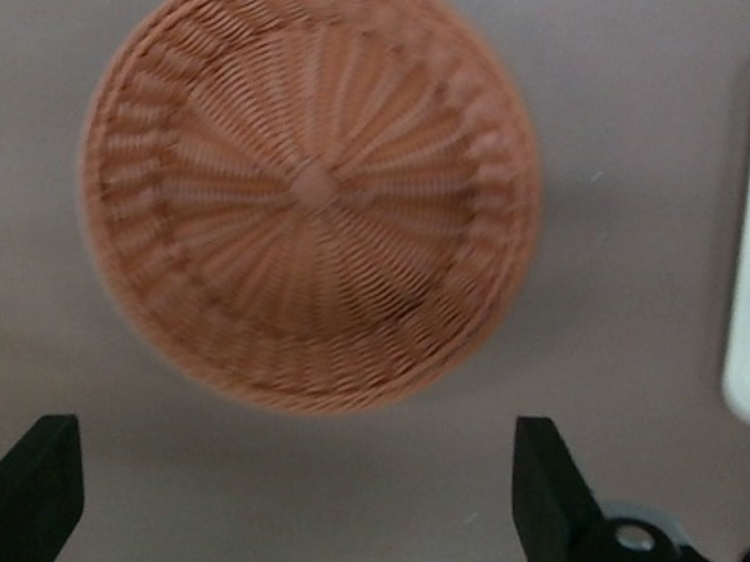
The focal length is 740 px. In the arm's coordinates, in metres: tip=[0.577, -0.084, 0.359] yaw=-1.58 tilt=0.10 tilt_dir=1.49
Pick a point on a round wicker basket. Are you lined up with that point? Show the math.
Round wicker basket: at (312, 162)
Spot straight below the gripper: (389, 188)
Offset right in the image ≈ -0.052 m
Offset up in the image ≈ 0.018 m
Image right, in the arm's axes = (cos(yaw), sin(yaw)) = (cos(-1.58), sin(-1.58)) = (-0.009, -1.000)
Image up, in the arm's axes = (-sin(yaw), cos(yaw)) = (1.000, -0.009)
Move = offset right × image right + offset up × image up = -0.052 × (-0.009, -1.000) + 0.018 × (1.000, -0.009) = (0.018, 0.052) m
Target = tip + move = (0.577, -0.084) + (0.018, 0.052) = (0.595, -0.032) m
Length of the move = √(0.018² + 0.052²) = 0.055 m
Lined up (within 0.02 m)? 0.055 ≥ 0.02, so no
